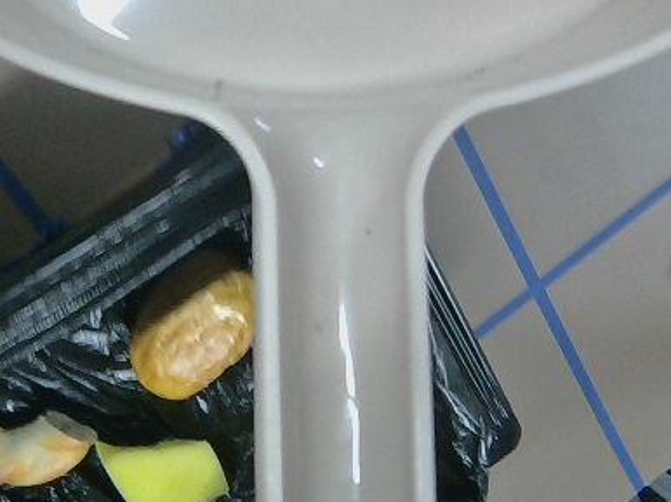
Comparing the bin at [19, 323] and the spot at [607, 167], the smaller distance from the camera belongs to the bin at [19, 323].
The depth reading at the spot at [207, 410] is 46.3 cm.
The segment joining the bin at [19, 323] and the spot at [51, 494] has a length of 15.7 cm.
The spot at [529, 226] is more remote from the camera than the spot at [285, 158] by 41.6 cm.
